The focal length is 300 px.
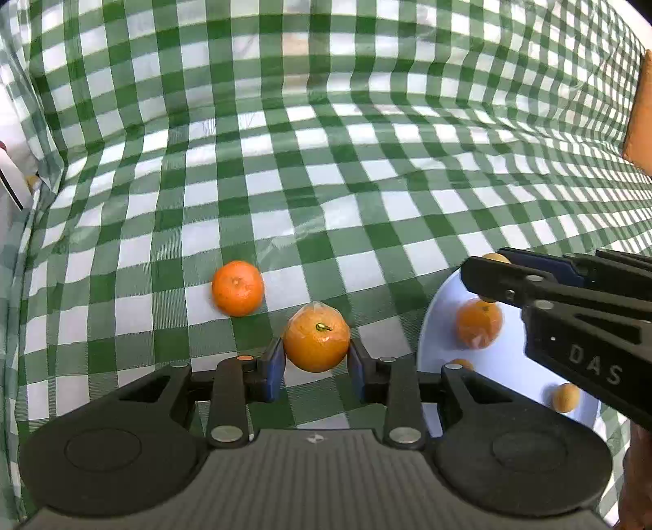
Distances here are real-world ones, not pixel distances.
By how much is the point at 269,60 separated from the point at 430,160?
0.772 ft

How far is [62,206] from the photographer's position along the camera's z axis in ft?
0.834

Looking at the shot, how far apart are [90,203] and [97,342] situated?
6.56 inches

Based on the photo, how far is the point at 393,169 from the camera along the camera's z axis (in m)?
0.313

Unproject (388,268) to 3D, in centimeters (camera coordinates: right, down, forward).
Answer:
(5.9, -0.3, 24.7)

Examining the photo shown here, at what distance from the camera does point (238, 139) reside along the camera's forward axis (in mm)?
316

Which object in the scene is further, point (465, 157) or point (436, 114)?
point (436, 114)

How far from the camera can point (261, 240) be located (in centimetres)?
24.5

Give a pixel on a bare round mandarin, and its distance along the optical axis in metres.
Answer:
(237,288), 0.201 metres

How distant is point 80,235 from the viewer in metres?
0.229

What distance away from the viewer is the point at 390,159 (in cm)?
32.3

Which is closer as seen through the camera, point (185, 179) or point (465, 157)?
point (185, 179)

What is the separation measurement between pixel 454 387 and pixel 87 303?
0.263 meters

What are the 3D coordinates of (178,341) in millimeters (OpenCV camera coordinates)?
(-101, 50, 199)

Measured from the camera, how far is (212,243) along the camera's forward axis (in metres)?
0.240

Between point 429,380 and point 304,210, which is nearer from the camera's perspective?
point 429,380

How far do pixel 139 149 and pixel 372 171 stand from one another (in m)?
0.285

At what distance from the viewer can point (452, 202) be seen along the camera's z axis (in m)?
0.293
